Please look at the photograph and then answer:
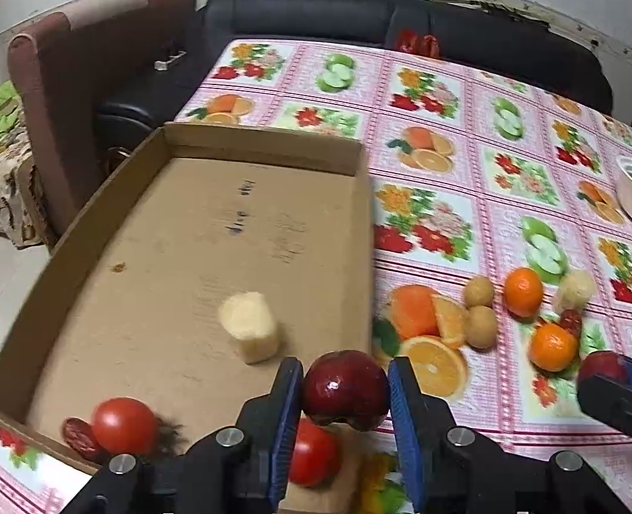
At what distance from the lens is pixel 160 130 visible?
1.072 ft

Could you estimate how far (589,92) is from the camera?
113.4cm

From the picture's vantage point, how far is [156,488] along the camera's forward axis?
0.216 ft

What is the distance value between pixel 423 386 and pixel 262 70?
444mm

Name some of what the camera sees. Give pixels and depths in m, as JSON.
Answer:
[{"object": "dark red apple", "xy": [343, 396], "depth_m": 0.106}, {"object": "cardboard tray", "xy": [220, 241], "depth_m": 0.271}, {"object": "red tomato", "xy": [311, 454], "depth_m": 0.147}, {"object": "pale peeled chunk", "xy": [249, 327], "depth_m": 0.192}, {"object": "dark red date", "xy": [77, 435], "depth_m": 0.143}]

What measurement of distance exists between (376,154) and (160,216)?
22.7cm

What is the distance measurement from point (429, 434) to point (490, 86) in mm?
542

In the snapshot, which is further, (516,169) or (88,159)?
(88,159)

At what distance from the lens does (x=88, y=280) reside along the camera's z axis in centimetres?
23.6

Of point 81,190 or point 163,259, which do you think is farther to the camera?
point 81,190

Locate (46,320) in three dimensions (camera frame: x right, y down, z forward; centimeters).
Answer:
(-18.2, 3.9, 19.3)

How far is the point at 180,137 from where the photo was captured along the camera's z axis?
0.338 meters

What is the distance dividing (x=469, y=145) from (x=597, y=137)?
0.278 meters

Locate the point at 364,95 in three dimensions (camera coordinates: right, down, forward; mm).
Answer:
(60, -212, 440)

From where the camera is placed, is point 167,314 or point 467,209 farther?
point 467,209

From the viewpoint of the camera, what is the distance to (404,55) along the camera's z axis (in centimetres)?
48.0

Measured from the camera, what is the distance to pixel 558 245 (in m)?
0.299

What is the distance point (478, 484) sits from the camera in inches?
2.31
